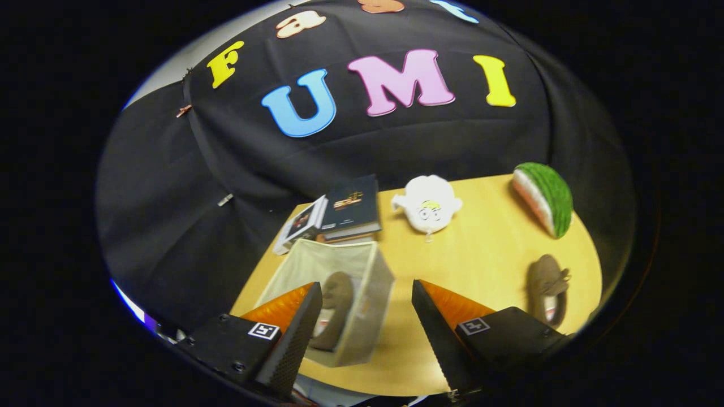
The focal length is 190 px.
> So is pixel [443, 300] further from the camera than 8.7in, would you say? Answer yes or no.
no
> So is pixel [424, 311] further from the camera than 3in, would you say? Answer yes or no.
yes
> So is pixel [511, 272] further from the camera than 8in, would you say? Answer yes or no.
yes
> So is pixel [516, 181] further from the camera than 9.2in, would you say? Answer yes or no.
yes
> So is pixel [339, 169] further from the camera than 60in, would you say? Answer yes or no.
no
